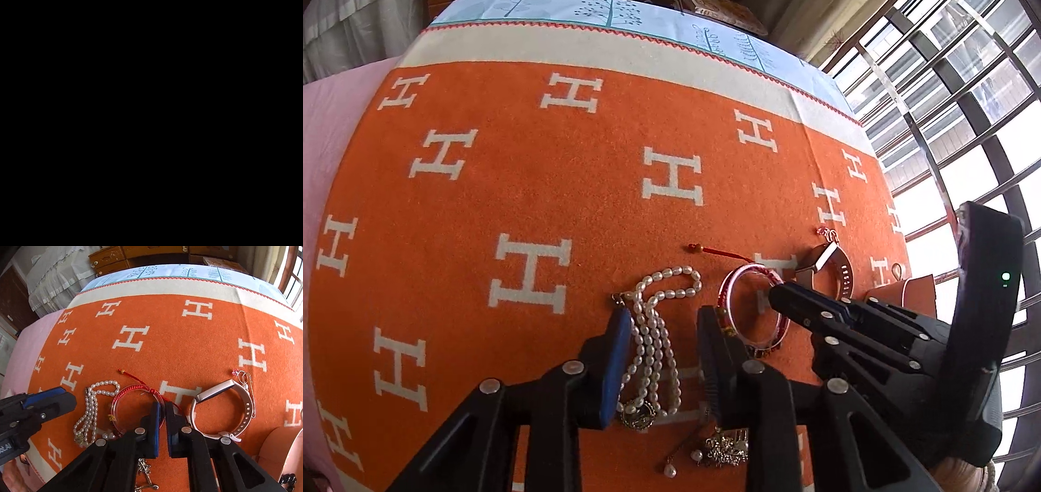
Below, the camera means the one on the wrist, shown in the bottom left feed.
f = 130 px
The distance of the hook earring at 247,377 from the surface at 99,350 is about 20.8 centimetres.
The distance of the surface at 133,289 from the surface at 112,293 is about 5.3 centimetres.
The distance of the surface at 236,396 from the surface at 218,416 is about 3.2 centimetres.
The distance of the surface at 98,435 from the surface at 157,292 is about 25.7 centimetres.
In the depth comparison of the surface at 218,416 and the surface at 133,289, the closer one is the surface at 218,416.
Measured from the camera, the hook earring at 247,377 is 11.7 centimetres away.
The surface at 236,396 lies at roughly 11.3 centimetres from the camera.
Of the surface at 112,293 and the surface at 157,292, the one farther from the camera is the surface at 112,293.
